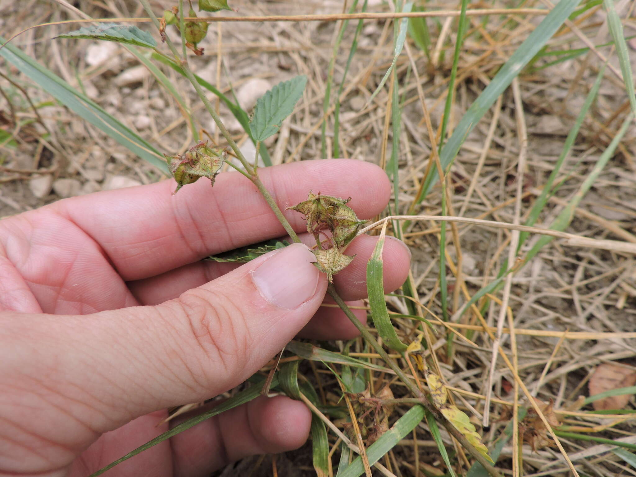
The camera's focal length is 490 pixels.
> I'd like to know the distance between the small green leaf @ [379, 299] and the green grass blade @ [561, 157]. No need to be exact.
It's about 0.06 m.
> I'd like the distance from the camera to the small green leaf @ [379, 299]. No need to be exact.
Maybe 0.10 m.
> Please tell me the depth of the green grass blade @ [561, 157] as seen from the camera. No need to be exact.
Roughly 0.12 m from the viewpoint.
